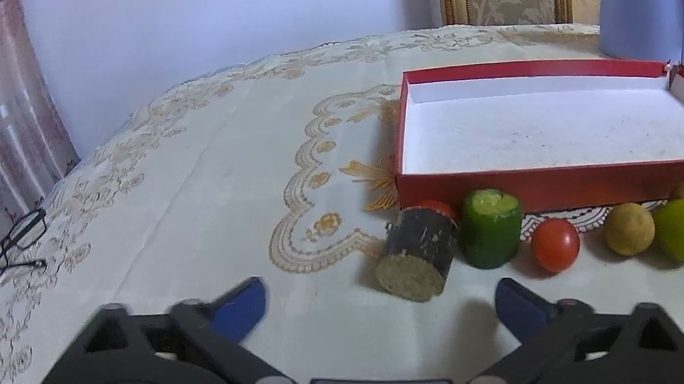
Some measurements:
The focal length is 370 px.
To push the green tomato seen at <683, 228> off the nearer of the photo's left and right edges, which side of it do I poke, right or left?
a: left b: right

a: left

After swapping the positions of the green tomato seen at <683, 228> and the red tomato seen at <555, 245> in an editor, which side of the green tomato seen at <683, 228> is the red tomato seen at <555, 245> on, left or right?
a: left b: right

b: right

If the robot turned its wrist camera as little as possible so that the green cucumber chunk ended up dead centre, would it turn right or left?
a: left b: right

b: right

For an arm entering from the right edge of the camera's view, which of the yellowish fruit seen at <629, 232> or the green cucumber chunk is first in line?
a: the yellowish fruit b: the green cucumber chunk

a: the yellowish fruit

